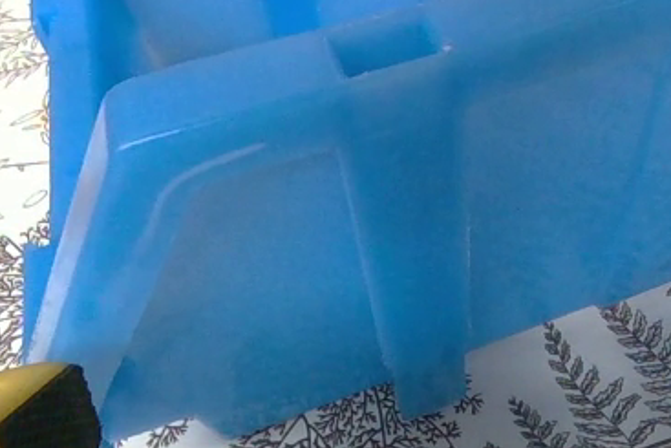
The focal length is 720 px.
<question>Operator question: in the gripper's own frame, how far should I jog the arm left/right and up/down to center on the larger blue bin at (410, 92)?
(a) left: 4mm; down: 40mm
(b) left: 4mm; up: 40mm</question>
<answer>(b)</answer>
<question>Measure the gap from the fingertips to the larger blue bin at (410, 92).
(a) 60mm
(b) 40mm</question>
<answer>(b)</answer>
